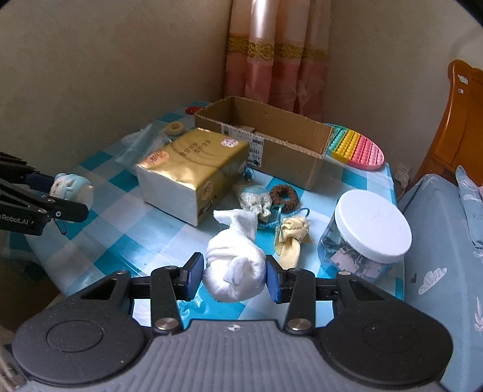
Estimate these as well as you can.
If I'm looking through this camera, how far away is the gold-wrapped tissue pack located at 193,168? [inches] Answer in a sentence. The gold-wrapped tissue pack located at 193,168 is at a depth of 10.1 in.
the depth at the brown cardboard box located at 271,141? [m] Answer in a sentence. Relative to the camera, the brown cardboard box located at 271,141 sits at a depth of 0.320 m.
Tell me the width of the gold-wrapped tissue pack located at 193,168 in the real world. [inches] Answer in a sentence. The gold-wrapped tissue pack located at 193,168 is approximately 4.2 in in width.
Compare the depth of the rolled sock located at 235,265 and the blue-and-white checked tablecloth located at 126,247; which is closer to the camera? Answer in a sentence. In this photo, of the rolled sock located at 235,265 and the blue-and-white checked tablecloth located at 126,247, the one closer to the camera is the rolled sock.
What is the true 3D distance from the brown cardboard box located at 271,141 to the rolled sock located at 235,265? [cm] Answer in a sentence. The estimated distance from the rolled sock located at 235,265 to the brown cardboard box located at 271,141 is 24.4 cm.
